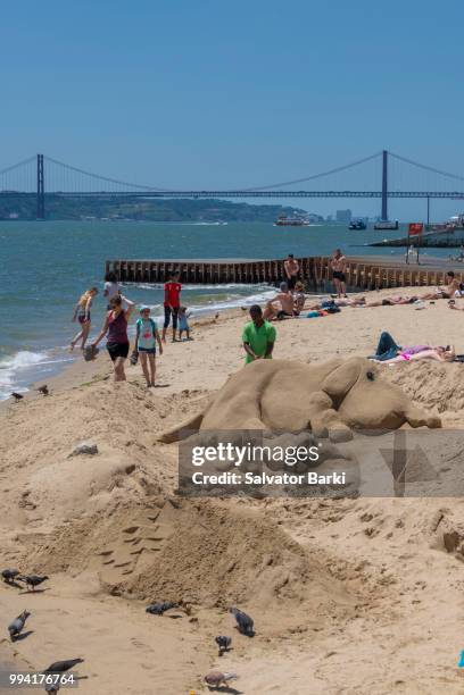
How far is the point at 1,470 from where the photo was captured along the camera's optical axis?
10.6 metres

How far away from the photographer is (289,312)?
23.0 m

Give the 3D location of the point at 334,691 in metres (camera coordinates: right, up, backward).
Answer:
(0.55, -1.83, -6.00)

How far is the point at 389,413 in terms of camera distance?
1062 cm

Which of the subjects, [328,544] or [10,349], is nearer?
[328,544]

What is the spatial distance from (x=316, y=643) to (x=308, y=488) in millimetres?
2955

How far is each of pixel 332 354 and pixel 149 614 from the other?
10483mm

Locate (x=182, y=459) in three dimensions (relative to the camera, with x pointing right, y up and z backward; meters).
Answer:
(-0.47, -1.07, -10.80)

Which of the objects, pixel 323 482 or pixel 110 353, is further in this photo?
pixel 110 353

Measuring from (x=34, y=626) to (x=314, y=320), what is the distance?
15.9 meters

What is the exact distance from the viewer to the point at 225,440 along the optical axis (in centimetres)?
1065

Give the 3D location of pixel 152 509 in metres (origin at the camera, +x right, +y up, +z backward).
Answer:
(-0.57, -1.17, -8.13)

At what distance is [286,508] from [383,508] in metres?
0.99

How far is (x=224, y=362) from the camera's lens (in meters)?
17.7

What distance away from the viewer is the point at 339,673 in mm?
6254

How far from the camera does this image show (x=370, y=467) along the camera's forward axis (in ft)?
31.8

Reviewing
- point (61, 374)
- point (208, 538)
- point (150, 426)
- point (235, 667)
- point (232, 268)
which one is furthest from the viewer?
point (232, 268)

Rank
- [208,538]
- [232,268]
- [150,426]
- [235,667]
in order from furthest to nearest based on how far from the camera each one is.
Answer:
[232,268] > [150,426] > [208,538] > [235,667]

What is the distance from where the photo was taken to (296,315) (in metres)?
23.4

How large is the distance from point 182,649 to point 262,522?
1.44 meters

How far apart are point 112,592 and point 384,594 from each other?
1.83 m

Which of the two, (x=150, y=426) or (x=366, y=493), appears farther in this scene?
(x=150, y=426)

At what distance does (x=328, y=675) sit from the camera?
6.26m
